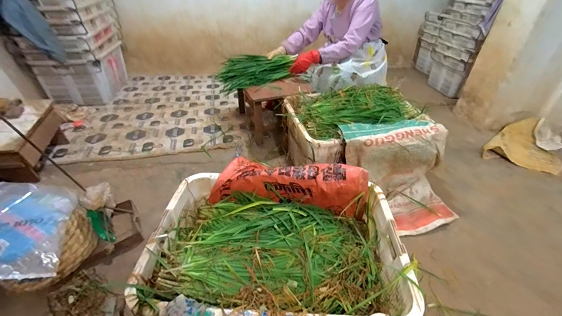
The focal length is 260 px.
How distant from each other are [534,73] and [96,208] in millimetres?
2683

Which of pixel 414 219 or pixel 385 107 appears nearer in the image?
pixel 414 219

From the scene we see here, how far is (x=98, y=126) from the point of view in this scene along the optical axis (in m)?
1.93

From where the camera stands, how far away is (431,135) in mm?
1160

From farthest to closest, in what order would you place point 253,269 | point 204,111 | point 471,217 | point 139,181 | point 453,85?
point 453,85, point 204,111, point 139,181, point 471,217, point 253,269

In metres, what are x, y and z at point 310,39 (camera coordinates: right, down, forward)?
(0.208, -0.829, 1.844)

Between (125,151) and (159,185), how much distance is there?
1.355 feet

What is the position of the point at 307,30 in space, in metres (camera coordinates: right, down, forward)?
(0.178, -0.866, 1.797)

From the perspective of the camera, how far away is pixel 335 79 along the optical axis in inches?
62.33

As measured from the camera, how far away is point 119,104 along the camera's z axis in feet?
7.39

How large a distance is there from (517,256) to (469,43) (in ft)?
5.96

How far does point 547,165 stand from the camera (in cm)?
162.0

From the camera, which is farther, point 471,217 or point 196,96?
point 196,96

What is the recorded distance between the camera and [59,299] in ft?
3.07

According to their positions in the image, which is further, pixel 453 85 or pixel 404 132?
pixel 453 85

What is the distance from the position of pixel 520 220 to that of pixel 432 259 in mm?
522

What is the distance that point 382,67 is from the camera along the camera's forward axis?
67.36 inches

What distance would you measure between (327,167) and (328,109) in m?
0.56

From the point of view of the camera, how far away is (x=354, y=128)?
3.895 ft

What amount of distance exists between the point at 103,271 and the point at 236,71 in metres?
1.29

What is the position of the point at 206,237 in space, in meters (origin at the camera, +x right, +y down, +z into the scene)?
(-0.249, 0.266, 0.885)

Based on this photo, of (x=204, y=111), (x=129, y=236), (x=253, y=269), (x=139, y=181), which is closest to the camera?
(x=253, y=269)

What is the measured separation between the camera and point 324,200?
3.161ft
